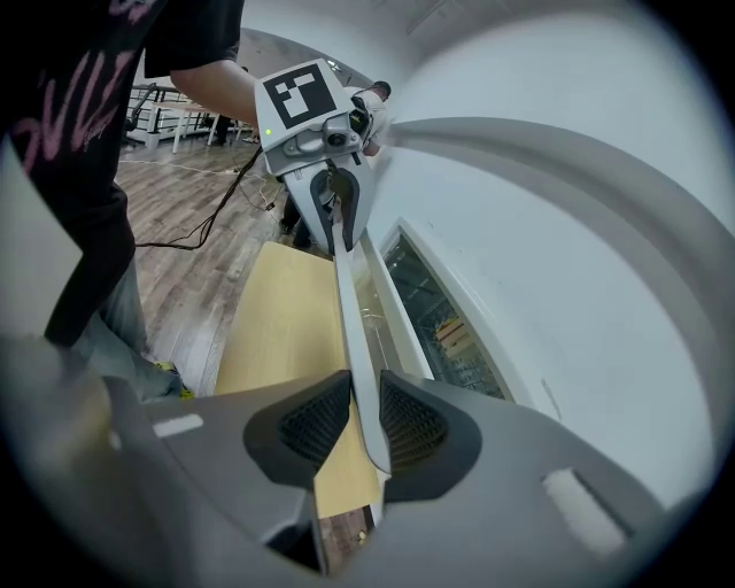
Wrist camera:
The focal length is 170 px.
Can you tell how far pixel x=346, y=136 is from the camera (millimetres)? I'd say 134mm.
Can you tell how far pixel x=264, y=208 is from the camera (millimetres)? I'd say 1875mm.
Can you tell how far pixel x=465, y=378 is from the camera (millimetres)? I'd say 359mm.
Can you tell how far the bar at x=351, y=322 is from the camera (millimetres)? I'd say 136mm.
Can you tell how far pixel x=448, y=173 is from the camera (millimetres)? I'd say 770mm.
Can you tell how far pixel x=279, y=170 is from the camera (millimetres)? I'd say 143mm.
